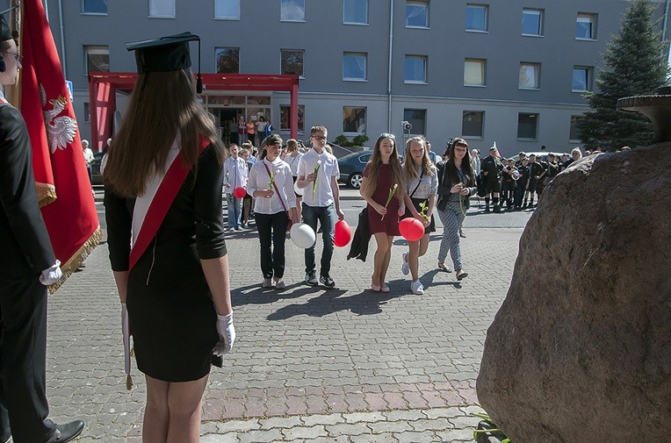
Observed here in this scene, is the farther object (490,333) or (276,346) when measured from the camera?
(276,346)

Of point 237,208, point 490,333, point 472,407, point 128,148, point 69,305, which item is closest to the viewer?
point 128,148

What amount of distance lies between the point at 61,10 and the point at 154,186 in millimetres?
32673

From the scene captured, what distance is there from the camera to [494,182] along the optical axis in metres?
16.0

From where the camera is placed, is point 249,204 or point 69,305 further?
point 249,204

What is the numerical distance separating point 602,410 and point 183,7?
107 feet

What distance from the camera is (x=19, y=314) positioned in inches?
114

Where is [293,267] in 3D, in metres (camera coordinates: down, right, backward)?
(0.75, -0.67, -8.33)

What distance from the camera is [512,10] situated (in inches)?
1286

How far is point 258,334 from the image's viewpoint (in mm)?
5141

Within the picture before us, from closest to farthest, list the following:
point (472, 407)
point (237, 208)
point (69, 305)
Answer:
point (472, 407) < point (69, 305) < point (237, 208)

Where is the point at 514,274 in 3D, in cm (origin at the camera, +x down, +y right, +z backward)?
(28, 96, -279)

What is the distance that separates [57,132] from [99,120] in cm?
2245

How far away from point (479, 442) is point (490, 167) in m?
14.1

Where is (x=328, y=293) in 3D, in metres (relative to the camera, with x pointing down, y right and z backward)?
(0.94, -0.09, -6.76)

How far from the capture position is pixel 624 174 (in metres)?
2.21

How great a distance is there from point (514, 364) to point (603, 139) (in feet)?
99.1

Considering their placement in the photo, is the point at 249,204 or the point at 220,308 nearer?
the point at 220,308

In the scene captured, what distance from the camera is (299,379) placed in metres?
4.11

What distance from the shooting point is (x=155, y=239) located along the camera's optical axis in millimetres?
2287

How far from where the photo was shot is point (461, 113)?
1293 inches

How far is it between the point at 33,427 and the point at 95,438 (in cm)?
39

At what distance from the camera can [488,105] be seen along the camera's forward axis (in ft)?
109
